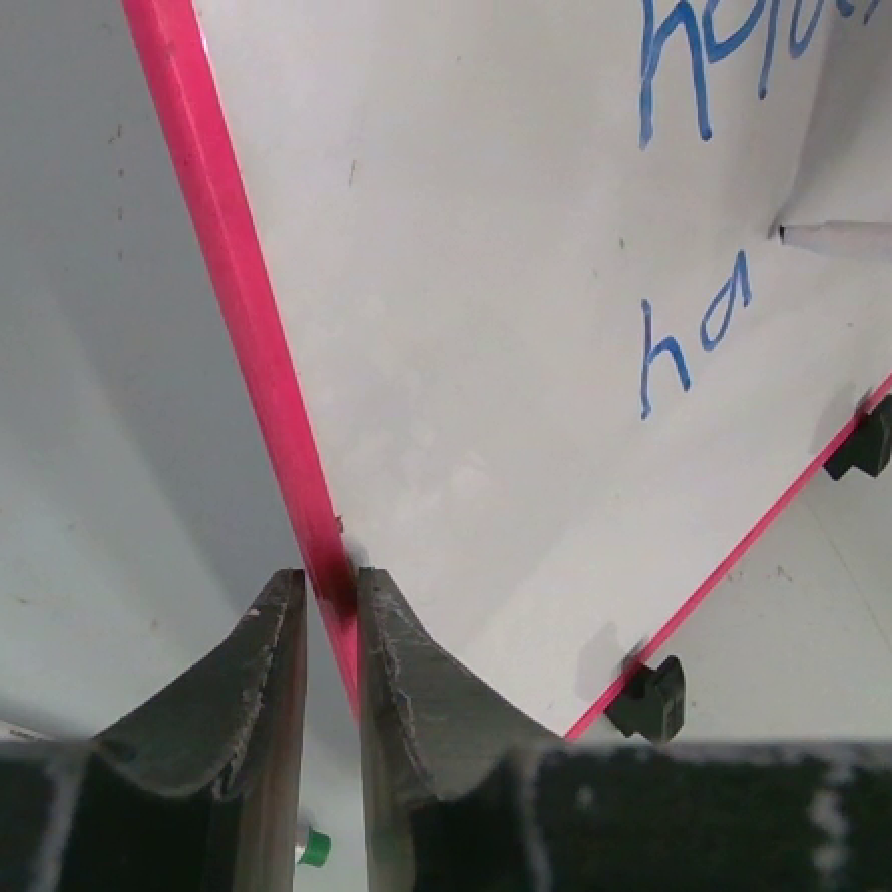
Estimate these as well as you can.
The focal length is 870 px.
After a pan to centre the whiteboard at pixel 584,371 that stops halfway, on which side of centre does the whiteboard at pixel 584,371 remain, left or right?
right

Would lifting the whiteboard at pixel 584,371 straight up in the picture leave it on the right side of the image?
yes

